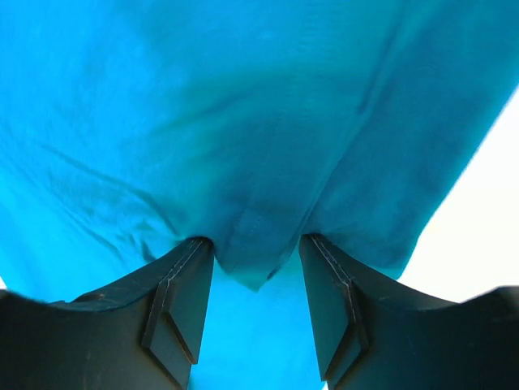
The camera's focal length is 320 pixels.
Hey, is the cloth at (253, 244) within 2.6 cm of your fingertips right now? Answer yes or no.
yes
